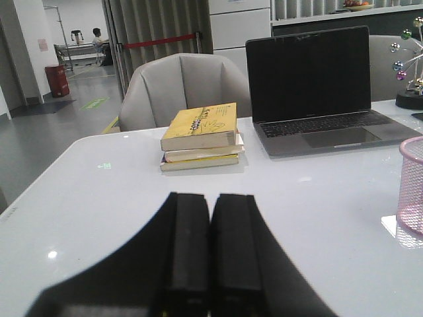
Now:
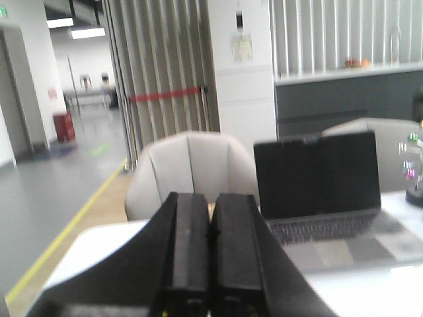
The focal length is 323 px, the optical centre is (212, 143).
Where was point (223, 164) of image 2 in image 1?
[217, 83]
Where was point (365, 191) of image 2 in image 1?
[356, 91]
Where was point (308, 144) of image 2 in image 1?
[301, 39]
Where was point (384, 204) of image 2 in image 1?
[374, 106]
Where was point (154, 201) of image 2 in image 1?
[149, 120]
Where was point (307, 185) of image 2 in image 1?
[298, 86]
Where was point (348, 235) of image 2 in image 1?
[336, 127]
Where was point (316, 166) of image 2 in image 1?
[308, 65]
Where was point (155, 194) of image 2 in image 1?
[149, 114]
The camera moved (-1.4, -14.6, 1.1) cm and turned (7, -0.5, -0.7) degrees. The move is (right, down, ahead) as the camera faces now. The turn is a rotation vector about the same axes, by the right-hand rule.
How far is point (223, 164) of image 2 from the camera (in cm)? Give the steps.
In image 1: (217, 83)
Lens distortion: small
Corrected for the turn = (217, 83) rotated by (-7, 0.5, 0.7) degrees = (220, 123)
Parallax in y = 123 - 164 = -41 px
Pixels from centre = 123 - 143 = -20 px
Depth = (focal length * move down - pixels from centre * move ahead) / parallax = (323 * (-14.6) - (-20) * 1.1) / (-41) = (-4715.8 - (-22)) / (-41) = -4693.8 / (-41) = 114.5 cm
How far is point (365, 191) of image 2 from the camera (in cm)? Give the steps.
In image 1: (356, 91)
Lens distortion: small
Corrected for the turn = (356, 91) rotated by (-7, 0.5, 0.7) degrees = (358, 133)
Parallax in y = 133 - 191 = -58 px
Pixels from centre = 133 - 143 = -10 px
Depth = (focal length * move down - pixels from centre * move ahead) / parallax = (323 * (-14.6) - (-10) * 1.1) / (-58) = (-4715.8 - (-11)) / (-58) = -4704.8 / (-58) = 81.1 cm
